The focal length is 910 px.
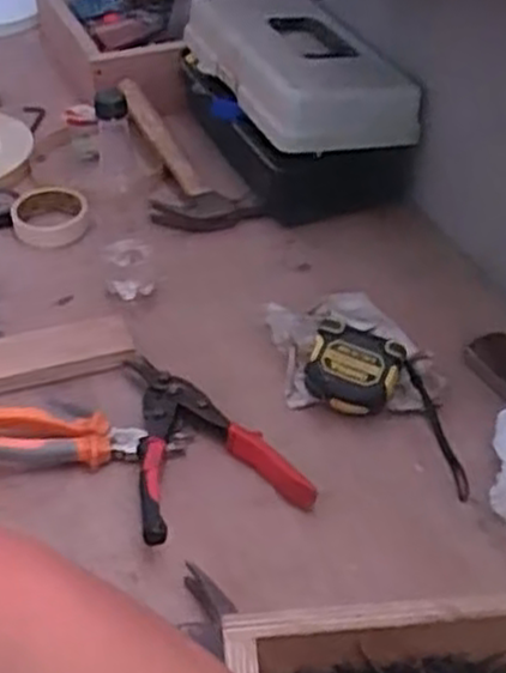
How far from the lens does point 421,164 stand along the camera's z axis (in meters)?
1.05

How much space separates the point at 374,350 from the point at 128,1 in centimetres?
99.0

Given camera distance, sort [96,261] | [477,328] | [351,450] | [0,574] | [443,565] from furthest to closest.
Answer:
[96,261], [477,328], [351,450], [443,565], [0,574]

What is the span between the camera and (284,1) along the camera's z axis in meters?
1.19

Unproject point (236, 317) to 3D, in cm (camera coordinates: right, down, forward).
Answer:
(-1.7, -1.9, 94.1)

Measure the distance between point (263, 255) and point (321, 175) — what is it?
0.12 m

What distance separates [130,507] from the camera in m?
0.74

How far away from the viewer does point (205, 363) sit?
88.3cm

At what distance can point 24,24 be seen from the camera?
1.51 meters

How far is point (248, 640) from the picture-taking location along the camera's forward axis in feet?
1.69

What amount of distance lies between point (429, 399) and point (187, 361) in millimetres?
237

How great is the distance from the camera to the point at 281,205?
106.6 centimetres

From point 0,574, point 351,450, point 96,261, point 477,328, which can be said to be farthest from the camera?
point 96,261

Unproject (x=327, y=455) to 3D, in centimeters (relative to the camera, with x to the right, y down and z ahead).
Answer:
(6.6, 10.6, 79.8)

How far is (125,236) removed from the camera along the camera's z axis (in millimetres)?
981

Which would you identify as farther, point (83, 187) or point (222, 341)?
point (83, 187)

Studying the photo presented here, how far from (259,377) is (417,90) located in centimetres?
39.9

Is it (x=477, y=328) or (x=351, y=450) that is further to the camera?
(x=477, y=328)

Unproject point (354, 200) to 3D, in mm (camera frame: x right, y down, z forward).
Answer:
(122, -163, 1101)

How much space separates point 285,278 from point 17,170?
0.41 metres

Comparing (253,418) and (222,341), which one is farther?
(222,341)

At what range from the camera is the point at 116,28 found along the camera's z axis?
151.2cm

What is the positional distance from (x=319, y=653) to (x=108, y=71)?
0.94 meters
